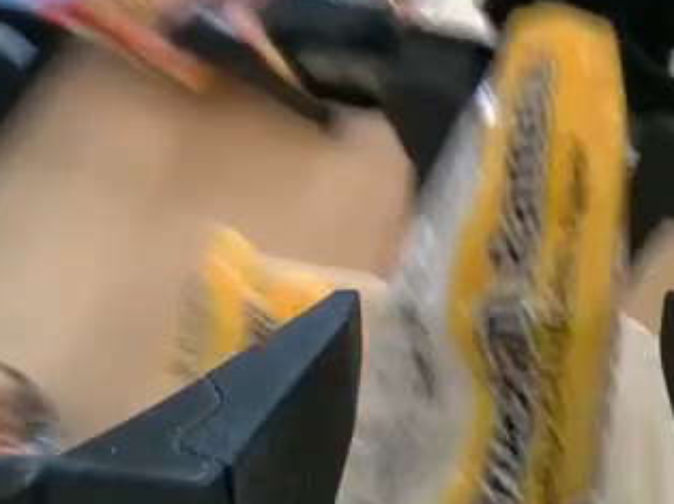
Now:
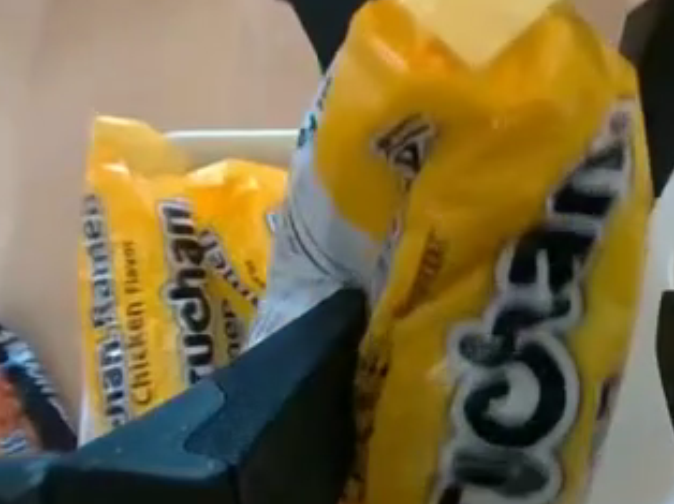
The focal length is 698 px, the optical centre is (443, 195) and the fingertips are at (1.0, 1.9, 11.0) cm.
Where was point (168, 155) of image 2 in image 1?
[259, 274]
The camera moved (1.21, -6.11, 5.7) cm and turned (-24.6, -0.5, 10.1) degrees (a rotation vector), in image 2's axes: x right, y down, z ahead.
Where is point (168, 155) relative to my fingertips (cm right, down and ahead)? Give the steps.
In image 1: (259, 274)
Lens distortion: small
Without the rotation = (259, 274) rotated by (24.6, 0.5, -10.1) degrees = (249, 1)
Disparity in y = 1 - 155 = -154 px
Pixels from centre = 1 - 195 = -194 px
Depth = (focal length · move down - pixels from centre · move ahead) / disparity = (698 · (-6.11) - (-194) · 5.7) / (-154) = (-4264.78 - (-1105.8)) / (-154) = -3158.98 / (-154) = 20.5 cm
Right of the camera = (x - centre x) · depth / focal length = (168 - 443) · 20.5 / 698 = -8.1 cm
Down from the camera = (y - centre y) · depth / focal length = (155 - 195) · 20.5 / 698 = -1.2 cm
Offset = (right, down, depth) - fingertips = (-8.1, -1.2, 20.5) - (1.0, 1.9, 11.0) = (-9.1, -3.1, 9.5) cm
Would the fingertips close on that exact spot? no
